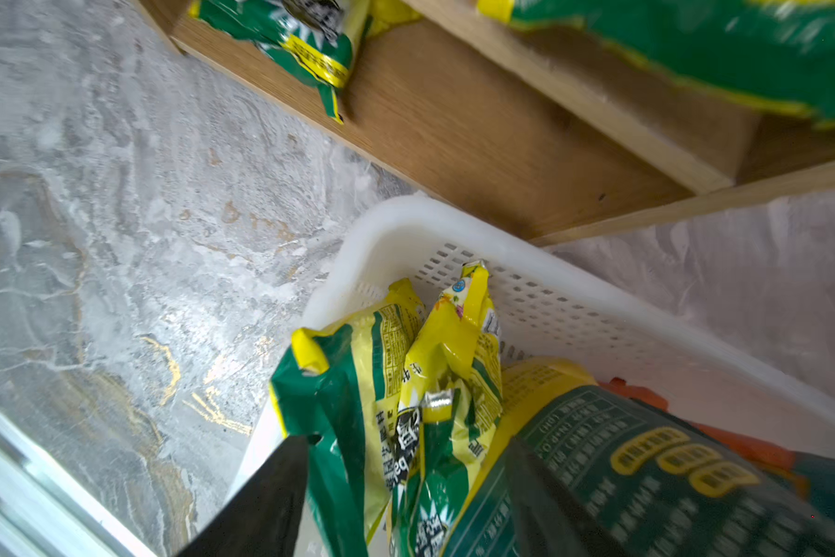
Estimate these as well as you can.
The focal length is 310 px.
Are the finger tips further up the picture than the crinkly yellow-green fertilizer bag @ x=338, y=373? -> No.
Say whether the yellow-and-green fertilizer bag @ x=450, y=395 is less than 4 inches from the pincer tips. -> Yes.
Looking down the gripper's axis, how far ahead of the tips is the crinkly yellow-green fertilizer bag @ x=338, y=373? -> I'd say 2.0 inches.
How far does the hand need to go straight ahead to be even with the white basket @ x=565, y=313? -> Around 4.4 inches to go.
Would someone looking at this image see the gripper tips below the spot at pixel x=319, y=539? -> No.
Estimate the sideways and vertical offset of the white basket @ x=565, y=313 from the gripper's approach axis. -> It's 4.0 inches right and 1.0 inches down in the gripper's frame.
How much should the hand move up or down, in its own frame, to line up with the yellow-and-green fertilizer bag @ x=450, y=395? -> It's 1.2 inches down.
